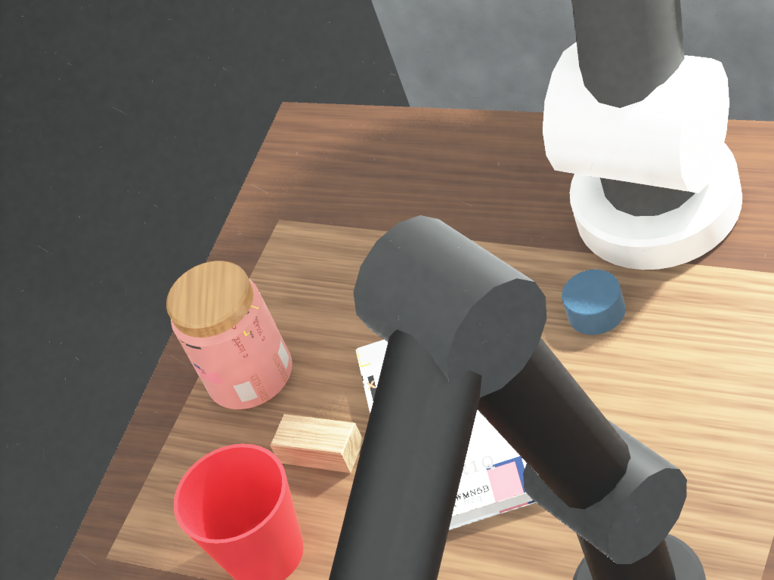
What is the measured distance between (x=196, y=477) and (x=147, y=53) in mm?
1830

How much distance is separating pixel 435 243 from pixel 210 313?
1.559 ft

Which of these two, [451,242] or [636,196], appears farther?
[636,196]

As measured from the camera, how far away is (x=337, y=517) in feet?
4.539

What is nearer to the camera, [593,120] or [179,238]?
[593,120]

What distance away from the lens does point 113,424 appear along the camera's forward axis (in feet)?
8.441

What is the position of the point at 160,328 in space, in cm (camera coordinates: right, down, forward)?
(-32.2, 5.5, 266.7)

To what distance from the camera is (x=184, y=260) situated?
2743mm

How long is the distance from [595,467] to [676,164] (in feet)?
1.145

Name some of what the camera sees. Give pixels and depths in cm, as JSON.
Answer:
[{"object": "block", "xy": [317, 442], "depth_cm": 140.1}, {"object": "jar", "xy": [229, 334], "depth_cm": 140.8}]

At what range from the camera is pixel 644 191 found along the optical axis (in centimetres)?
142.4

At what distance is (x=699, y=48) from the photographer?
5.897ft

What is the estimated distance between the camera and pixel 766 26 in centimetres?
174.8

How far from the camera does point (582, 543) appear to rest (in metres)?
1.181

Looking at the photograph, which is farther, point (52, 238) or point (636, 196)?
point (52, 238)

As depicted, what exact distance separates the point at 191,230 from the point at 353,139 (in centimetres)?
116.7

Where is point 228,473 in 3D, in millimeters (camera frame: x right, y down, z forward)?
(-115, 133, 1361)

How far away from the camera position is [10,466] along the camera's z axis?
2.575 metres
